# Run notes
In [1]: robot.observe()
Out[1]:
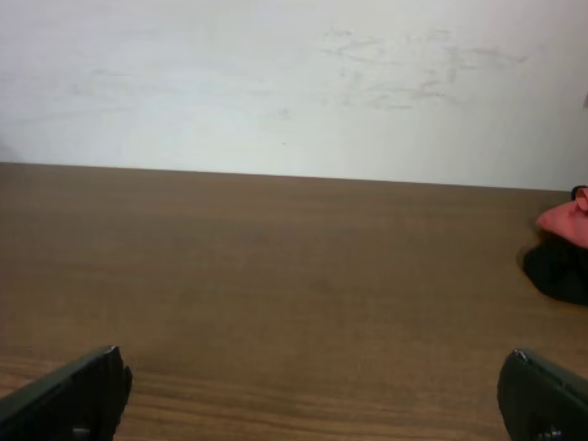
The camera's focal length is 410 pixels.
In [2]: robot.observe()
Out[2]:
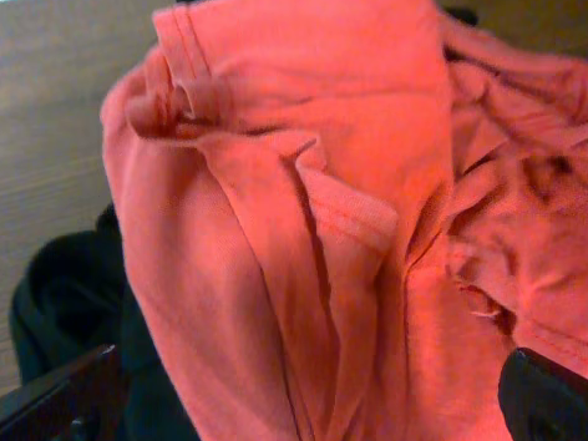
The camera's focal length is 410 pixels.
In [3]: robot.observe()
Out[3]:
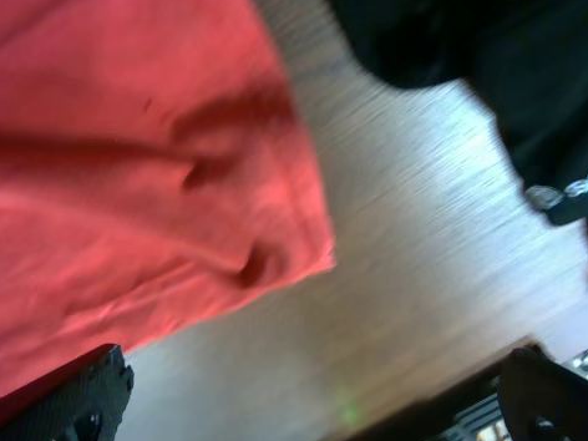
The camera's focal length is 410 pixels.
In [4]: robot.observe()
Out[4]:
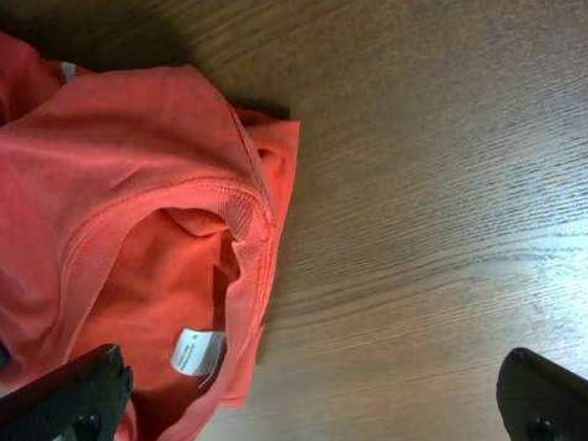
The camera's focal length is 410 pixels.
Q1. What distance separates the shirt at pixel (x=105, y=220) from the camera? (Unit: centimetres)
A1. About 17.8 cm.

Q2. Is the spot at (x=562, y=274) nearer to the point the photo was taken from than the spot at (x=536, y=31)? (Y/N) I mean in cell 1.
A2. Y.

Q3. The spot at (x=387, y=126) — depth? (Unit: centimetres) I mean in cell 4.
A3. About 20.9 cm.

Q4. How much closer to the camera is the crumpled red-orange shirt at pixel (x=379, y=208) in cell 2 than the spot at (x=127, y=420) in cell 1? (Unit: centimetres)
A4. 14.5 cm.

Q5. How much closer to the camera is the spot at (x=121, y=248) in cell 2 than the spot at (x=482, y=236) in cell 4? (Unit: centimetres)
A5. 6.1 cm.

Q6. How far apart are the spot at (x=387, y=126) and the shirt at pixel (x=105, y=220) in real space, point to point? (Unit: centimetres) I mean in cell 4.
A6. About 14.3 cm.

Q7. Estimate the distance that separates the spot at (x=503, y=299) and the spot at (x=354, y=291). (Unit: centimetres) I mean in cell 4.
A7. About 9.4 cm.

